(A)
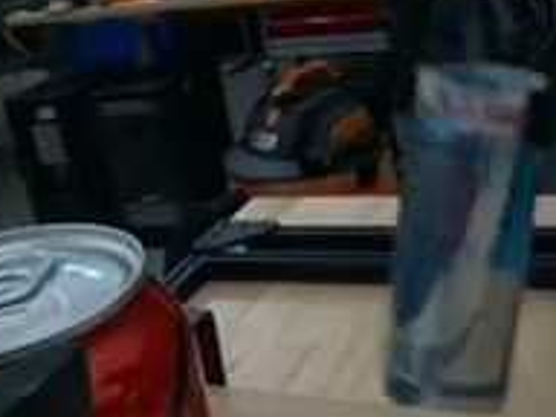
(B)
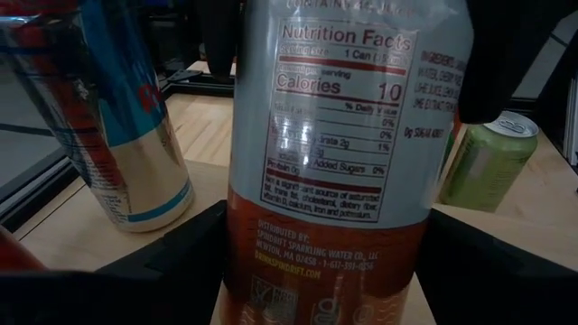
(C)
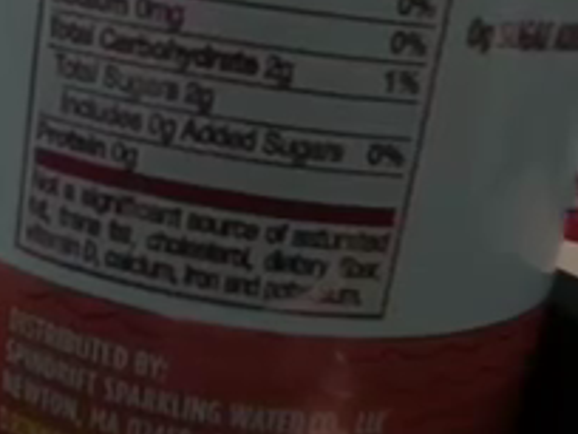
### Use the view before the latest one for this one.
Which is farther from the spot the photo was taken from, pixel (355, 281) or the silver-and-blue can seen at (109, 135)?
the silver-and-blue can seen at (109, 135)

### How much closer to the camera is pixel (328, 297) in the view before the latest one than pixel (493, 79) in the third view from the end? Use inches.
10.1 inches

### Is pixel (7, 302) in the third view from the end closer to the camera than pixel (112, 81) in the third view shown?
nope

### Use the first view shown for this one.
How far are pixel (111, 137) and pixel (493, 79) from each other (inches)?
around 110.2 inches

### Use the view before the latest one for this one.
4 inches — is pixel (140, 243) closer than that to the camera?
nope

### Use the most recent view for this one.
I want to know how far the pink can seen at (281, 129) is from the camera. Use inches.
around 2.8 inches

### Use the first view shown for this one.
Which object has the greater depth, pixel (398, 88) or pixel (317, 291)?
pixel (317, 291)

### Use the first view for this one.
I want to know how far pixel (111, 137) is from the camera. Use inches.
around 120.4 inches

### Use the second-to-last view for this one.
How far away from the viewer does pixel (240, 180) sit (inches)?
around 3.1 inches

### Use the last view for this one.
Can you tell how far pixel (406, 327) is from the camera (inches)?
around 3.1 inches

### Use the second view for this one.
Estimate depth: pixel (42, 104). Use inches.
around 4.8 inches

